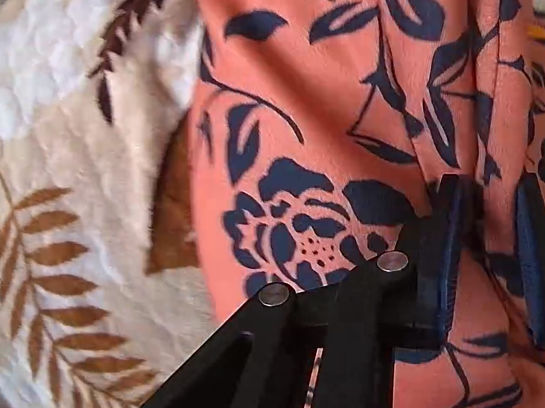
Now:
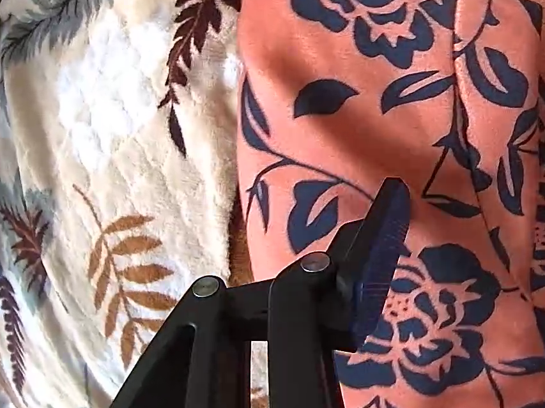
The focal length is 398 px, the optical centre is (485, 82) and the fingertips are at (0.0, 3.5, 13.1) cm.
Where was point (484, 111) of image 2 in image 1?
[403, 45]
